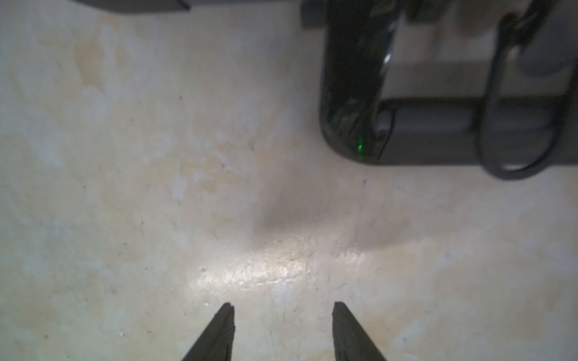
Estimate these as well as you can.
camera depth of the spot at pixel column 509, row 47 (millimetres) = 63
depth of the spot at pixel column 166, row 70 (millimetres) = 93
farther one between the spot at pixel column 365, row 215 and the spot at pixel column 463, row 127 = spot at pixel column 365, row 215
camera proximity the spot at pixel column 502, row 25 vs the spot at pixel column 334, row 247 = spot at pixel column 502, row 25
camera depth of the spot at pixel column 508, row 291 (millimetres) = 115
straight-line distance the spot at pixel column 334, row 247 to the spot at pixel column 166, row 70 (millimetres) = 118
